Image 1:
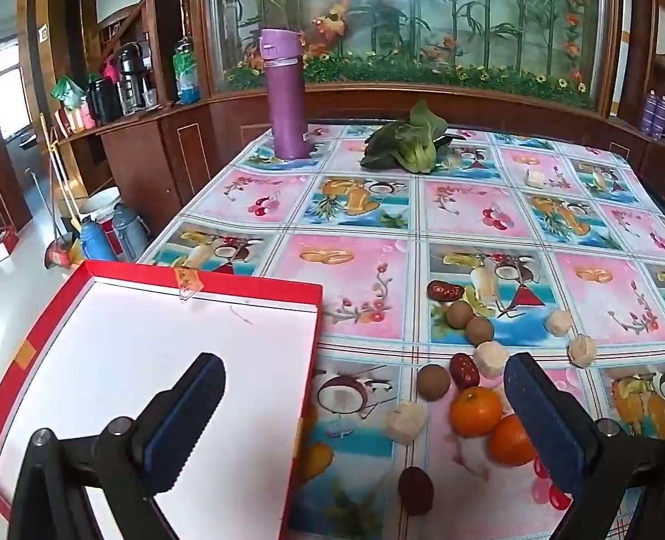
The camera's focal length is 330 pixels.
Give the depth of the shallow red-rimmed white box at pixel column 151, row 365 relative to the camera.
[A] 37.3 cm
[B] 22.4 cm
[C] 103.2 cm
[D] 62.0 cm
B
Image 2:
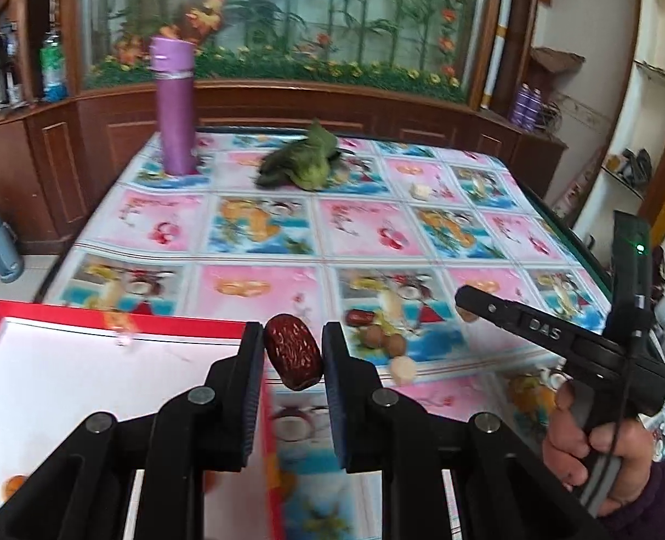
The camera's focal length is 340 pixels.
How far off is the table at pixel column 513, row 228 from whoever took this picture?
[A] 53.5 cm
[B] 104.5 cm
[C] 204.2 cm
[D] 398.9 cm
A
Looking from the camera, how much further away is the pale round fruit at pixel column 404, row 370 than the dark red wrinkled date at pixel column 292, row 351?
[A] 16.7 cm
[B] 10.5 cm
A
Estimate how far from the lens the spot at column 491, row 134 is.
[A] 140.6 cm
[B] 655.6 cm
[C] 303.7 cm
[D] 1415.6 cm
A
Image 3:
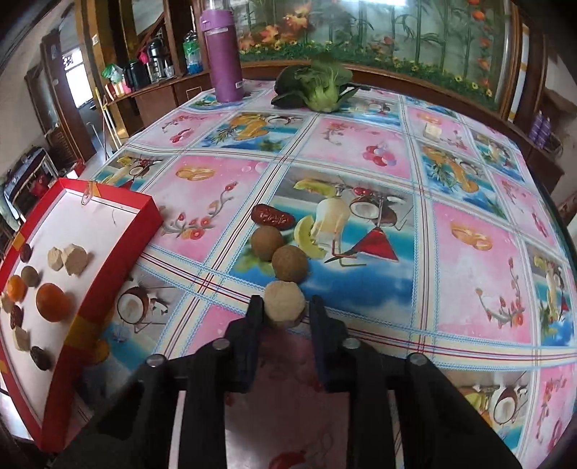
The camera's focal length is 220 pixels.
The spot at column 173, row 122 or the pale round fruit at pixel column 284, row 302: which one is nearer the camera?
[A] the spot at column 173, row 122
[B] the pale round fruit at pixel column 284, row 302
B
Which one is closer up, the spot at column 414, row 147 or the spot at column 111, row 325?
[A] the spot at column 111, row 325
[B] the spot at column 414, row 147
A
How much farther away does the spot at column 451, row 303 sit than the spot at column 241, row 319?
2.5 cm
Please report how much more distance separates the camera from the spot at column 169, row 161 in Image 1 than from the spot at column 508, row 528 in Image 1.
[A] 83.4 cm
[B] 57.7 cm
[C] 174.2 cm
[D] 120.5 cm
D
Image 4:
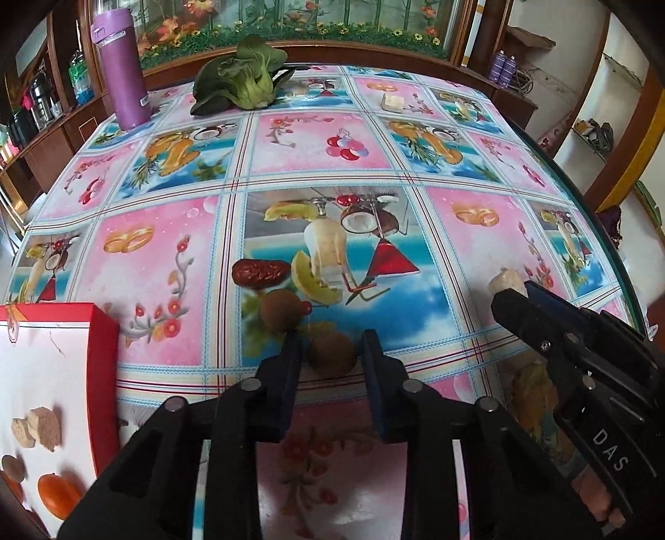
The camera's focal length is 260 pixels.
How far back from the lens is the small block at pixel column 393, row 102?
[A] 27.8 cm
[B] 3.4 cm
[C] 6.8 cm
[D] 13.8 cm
A
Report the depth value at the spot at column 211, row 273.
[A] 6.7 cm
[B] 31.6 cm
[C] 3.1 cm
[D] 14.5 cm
D
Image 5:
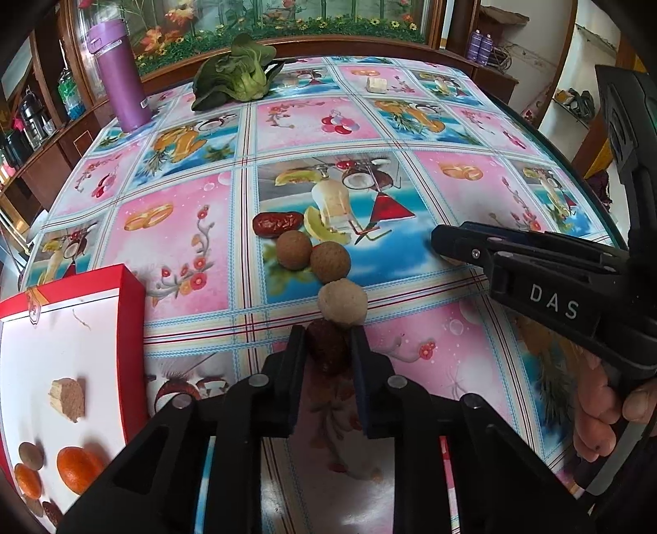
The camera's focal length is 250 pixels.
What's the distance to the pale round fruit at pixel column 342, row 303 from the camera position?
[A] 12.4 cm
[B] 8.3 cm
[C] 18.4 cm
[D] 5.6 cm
A
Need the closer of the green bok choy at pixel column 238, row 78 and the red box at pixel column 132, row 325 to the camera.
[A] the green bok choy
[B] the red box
B
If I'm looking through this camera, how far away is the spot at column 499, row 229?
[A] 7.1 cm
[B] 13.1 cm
B
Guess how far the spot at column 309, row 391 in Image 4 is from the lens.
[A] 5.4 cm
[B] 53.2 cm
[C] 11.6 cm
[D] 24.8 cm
C
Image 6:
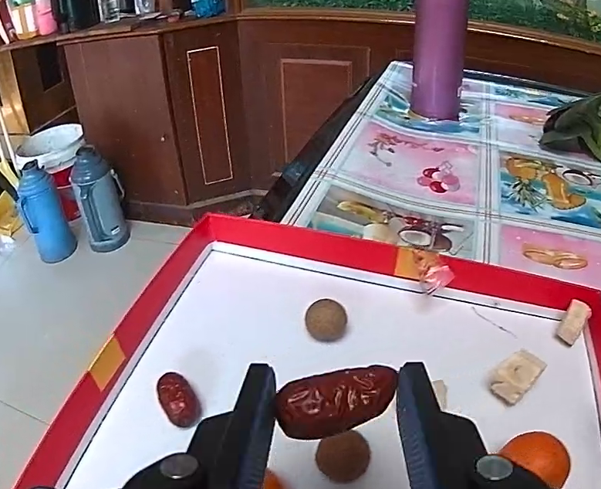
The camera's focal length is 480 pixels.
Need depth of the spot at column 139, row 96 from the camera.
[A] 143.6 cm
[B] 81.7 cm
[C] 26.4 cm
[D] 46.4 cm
A
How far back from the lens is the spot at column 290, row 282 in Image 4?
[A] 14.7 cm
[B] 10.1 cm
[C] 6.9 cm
A
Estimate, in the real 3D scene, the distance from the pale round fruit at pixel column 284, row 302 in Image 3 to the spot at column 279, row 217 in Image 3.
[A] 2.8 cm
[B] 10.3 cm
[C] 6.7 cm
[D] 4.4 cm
C
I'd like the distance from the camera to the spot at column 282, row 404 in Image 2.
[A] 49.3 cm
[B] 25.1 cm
B
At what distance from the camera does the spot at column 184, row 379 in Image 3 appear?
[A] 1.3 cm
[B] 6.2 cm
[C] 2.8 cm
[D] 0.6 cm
B
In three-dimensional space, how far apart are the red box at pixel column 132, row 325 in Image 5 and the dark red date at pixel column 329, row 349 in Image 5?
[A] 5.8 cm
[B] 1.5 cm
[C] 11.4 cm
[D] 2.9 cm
C
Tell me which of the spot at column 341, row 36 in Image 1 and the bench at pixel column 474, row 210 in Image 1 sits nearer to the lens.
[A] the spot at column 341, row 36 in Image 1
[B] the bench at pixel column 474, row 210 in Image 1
B
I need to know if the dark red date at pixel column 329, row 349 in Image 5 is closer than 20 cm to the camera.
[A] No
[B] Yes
B
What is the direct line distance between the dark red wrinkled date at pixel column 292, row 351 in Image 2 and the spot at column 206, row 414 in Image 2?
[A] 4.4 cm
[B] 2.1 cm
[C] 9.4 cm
A
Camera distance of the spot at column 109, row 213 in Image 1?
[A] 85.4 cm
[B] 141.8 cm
B
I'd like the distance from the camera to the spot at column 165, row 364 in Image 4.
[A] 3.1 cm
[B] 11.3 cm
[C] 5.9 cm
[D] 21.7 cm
B
